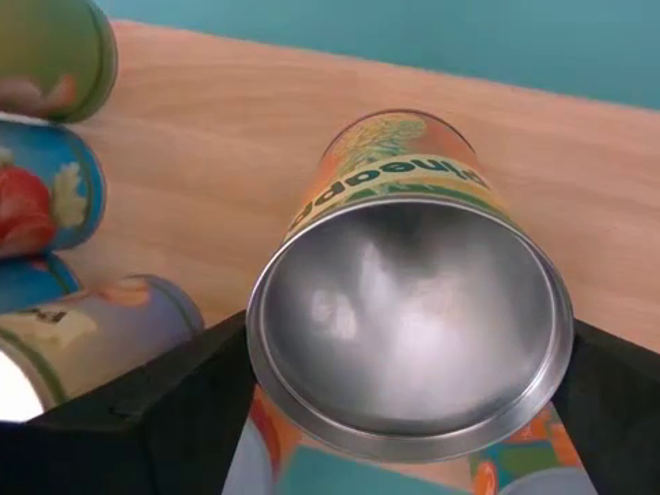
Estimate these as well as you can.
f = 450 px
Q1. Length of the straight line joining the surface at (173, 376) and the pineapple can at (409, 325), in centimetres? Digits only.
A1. 5

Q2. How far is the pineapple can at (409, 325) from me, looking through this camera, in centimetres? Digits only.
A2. 10

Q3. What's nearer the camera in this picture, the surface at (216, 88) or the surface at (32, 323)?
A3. surface at (32, 323)

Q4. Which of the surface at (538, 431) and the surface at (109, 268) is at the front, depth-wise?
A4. surface at (538, 431)

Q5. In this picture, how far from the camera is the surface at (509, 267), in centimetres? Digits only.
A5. 9

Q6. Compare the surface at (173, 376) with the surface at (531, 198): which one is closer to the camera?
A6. surface at (173, 376)

